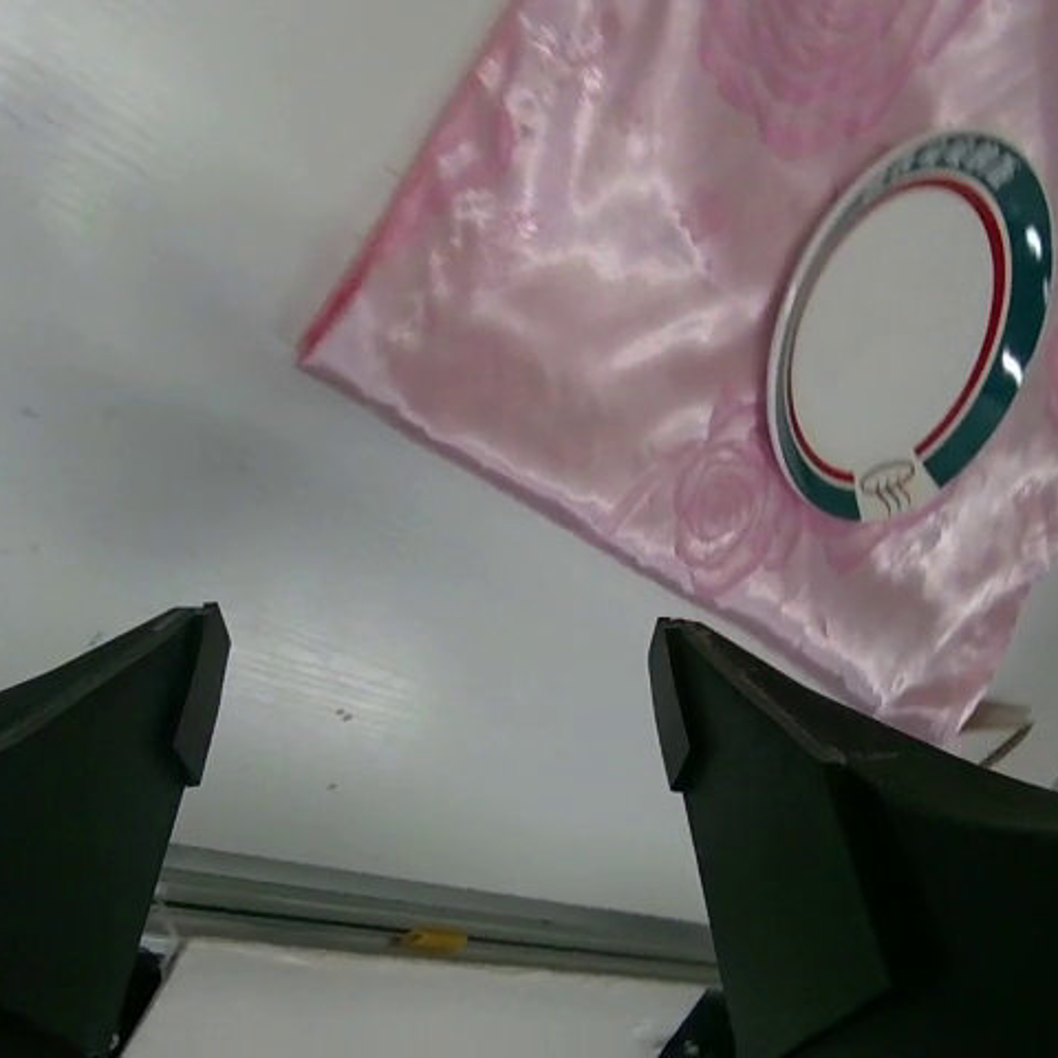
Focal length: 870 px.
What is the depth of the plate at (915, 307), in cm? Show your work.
True span ≈ 20.2 cm
Edges: (818, 507), (1002, 139)
Span in the image = √((1002 − 818)² + (507 − 139)²) = 411 px
Distance from the camera = focal length × true span / span in the image = 870 × 20.2 / 411 = 42.8 cm
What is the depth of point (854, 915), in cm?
7.7
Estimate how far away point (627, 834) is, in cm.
53.2
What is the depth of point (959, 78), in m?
0.404
